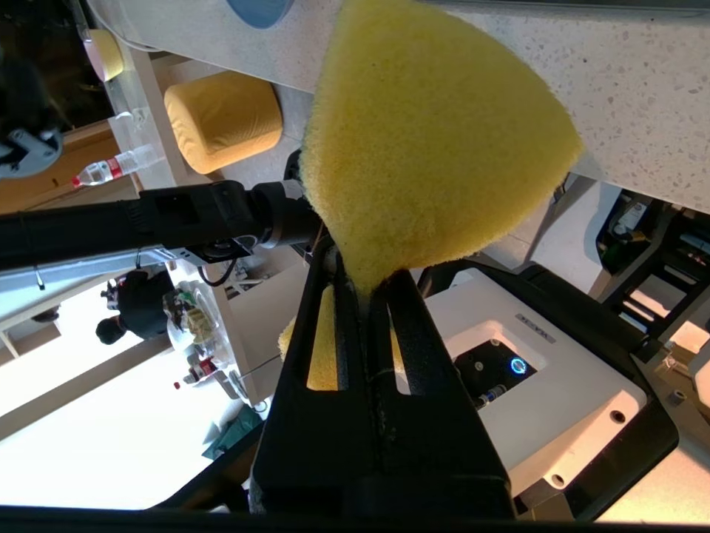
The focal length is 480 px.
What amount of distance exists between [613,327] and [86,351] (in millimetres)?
4012

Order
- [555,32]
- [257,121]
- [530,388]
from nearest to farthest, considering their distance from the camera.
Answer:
[555,32] < [530,388] < [257,121]

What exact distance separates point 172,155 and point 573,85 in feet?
3.582

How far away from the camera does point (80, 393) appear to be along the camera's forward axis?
347.0cm

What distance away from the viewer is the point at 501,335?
47.1cm

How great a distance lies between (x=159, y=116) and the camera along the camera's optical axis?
115.3 centimetres

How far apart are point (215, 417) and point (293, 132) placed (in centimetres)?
252.3

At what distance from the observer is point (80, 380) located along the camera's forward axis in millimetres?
3505

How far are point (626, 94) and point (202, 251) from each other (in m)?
0.419

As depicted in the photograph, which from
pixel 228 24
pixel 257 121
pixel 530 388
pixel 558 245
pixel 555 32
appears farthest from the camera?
pixel 257 121

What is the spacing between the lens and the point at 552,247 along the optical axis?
1.187m

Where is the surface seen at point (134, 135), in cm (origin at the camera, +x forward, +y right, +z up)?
(131.9, -63.2, 37.6)

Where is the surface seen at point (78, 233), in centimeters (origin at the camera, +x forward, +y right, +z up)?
(45.0, -27.4, 3.3)

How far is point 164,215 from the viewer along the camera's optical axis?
0.518 metres

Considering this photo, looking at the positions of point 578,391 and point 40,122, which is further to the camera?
point 578,391

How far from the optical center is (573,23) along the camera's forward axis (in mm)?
306

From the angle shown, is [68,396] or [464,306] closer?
[464,306]

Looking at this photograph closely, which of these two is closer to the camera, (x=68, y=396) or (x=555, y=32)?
(x=555, y=32)

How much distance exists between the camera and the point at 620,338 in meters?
0.515

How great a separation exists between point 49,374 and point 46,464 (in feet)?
2.194

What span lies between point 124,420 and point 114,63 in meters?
3.099

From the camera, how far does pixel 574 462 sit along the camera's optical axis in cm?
46.3

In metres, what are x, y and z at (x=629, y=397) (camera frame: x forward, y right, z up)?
(0.422, 0.228, -0.110)
